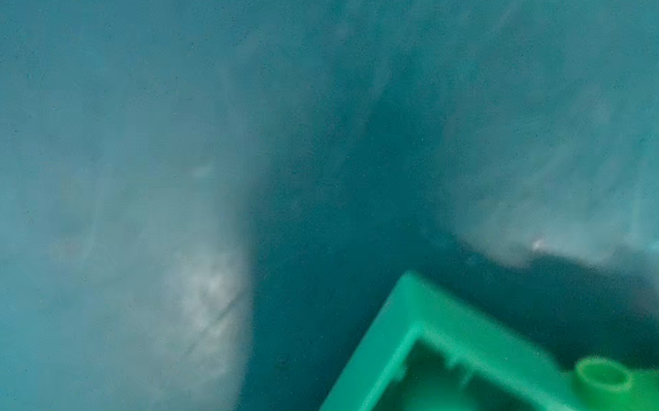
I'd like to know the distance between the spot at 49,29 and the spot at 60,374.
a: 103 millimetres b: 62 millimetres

b

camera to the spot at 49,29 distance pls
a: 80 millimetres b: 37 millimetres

a

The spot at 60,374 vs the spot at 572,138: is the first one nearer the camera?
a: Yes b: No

b

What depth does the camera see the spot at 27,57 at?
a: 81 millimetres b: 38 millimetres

a

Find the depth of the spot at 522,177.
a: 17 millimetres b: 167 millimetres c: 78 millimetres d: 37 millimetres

c

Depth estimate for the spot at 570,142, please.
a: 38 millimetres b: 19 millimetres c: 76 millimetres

c

